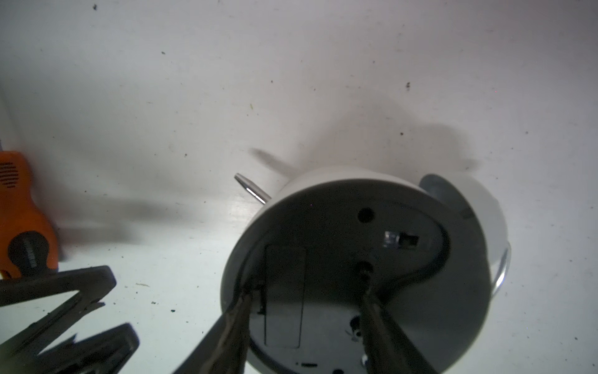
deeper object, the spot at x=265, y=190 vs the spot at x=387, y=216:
the spot at x=265, y=190
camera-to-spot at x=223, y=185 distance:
5.1 inches
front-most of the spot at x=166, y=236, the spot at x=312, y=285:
the spot at x=312, y=285
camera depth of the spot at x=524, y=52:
4.2 inches
